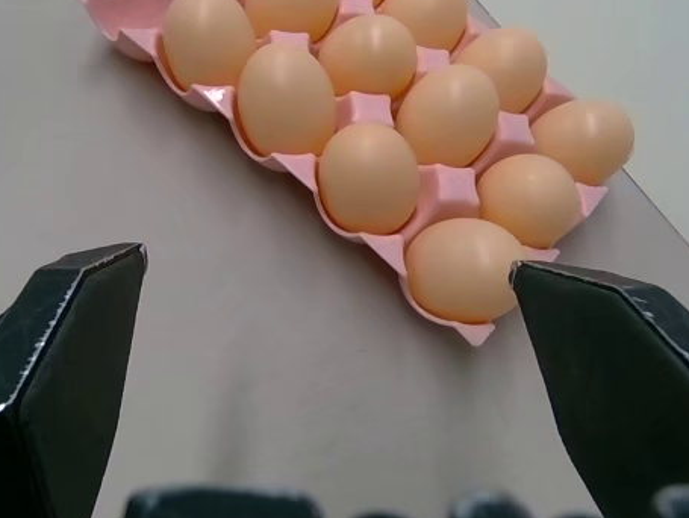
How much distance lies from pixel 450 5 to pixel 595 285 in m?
0.239

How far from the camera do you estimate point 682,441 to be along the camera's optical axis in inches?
2.70

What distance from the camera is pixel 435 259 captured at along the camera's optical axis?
0.736 ft

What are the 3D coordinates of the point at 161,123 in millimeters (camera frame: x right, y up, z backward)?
(-83, 62, -264)

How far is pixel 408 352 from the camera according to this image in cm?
23.9

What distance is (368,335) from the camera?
0.783ft

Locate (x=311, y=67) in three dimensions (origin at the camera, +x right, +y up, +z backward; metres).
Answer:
(-0.013, 0.076, -0.235)

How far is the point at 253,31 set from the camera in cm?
26.5

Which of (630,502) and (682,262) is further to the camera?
(682,262)

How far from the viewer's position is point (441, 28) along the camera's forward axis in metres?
0.284

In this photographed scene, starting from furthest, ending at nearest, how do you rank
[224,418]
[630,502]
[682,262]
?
[682,262], [224,418], [630,502]

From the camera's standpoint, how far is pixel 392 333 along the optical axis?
9.52 inches

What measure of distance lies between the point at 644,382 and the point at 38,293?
2.80 inches

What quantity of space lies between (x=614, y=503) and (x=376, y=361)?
155 millimetres

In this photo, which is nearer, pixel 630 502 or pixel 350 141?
pixel 630 502

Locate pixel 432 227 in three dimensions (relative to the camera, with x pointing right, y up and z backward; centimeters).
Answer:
(3.4, 1.2, -23.6)

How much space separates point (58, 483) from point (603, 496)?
68 millimetres

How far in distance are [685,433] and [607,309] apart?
1.7cm

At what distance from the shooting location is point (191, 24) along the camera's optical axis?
0.238m

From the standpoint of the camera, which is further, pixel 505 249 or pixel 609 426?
pixel 505 249

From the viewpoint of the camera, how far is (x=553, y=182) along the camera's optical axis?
0.803 ft

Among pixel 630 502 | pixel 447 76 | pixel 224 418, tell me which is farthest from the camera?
pixel 447 76

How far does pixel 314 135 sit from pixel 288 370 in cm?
9.1
